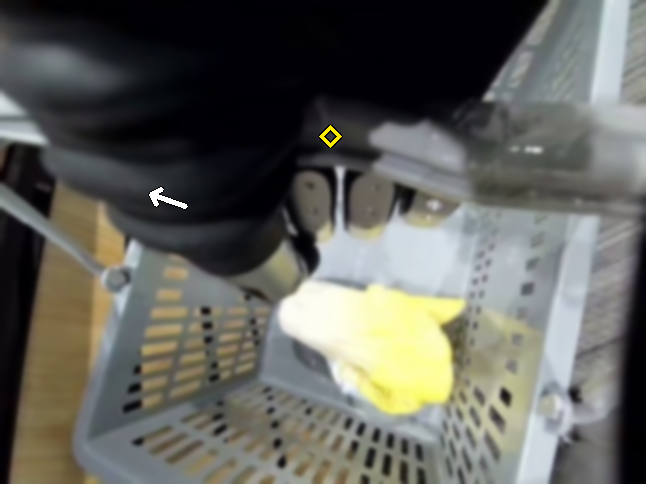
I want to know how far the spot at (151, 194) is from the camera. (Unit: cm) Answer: Approx. 5.3 cm.
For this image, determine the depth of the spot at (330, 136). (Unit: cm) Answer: Approx. 6.0 cm.
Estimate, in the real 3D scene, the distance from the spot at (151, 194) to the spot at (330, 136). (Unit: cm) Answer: Approx. 3.5 cm.
